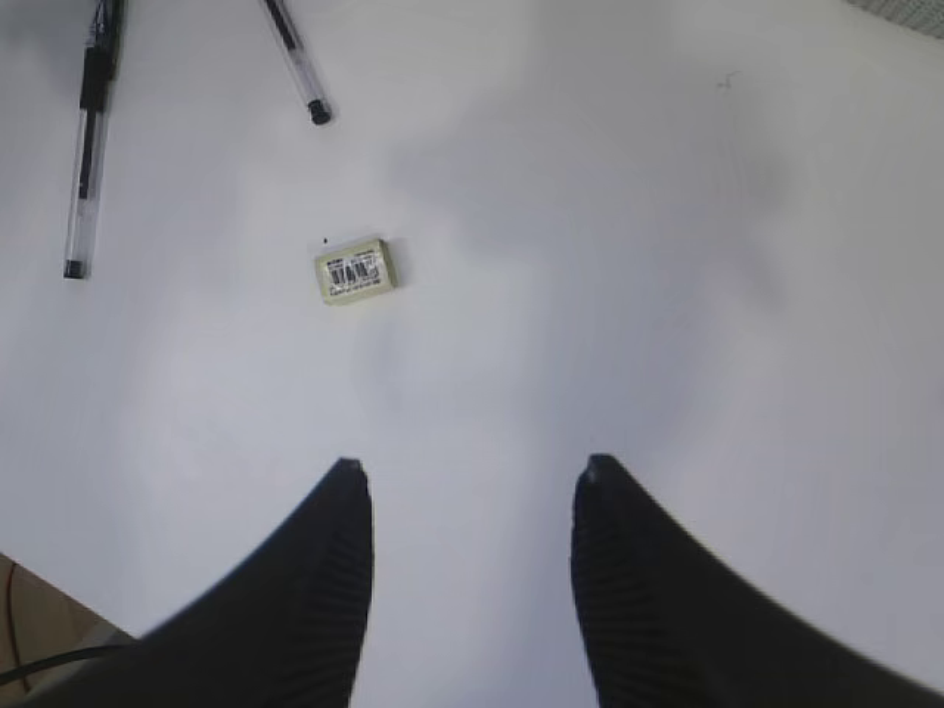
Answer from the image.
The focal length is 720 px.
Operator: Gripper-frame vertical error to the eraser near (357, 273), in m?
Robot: Down: 0.038m
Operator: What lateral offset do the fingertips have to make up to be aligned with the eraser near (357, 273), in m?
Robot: Left: 0.045m
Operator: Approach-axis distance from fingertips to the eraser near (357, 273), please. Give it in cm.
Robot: 20.4cm
